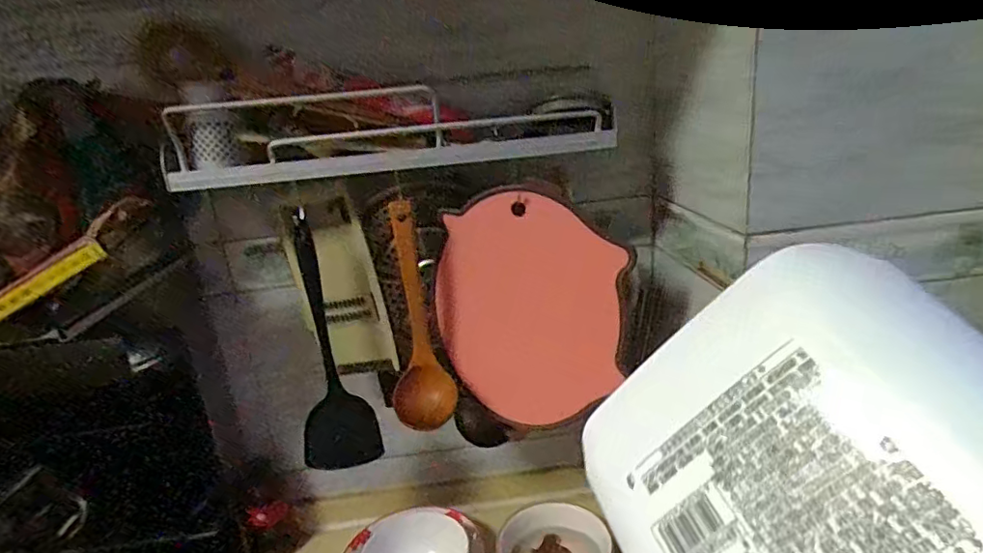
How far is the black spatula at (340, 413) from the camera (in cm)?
70.9
